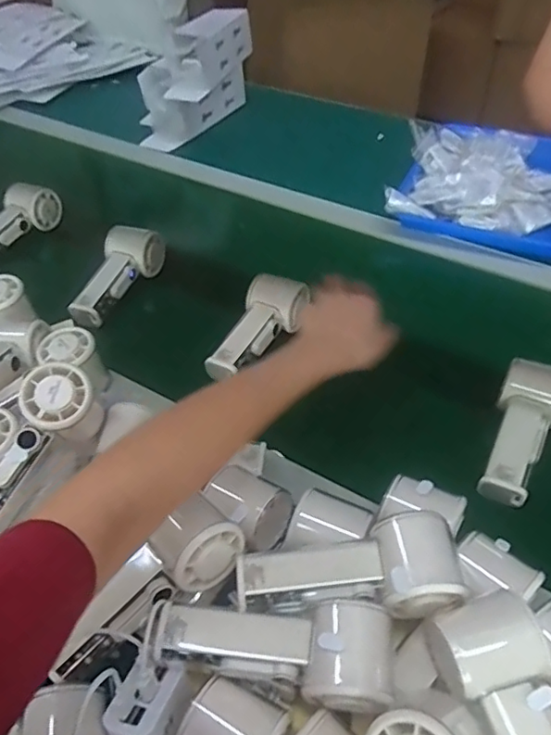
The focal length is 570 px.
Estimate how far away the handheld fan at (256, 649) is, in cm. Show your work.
Opposite edges: (152, 654), (394, 654)
Physical size ≈ 15.5 cm
Size in pixels = 394 - 152 = 242 px
Depth = focal length × physical size / size in pixels = 570 × 15.5 / 242 = 36.5 cm
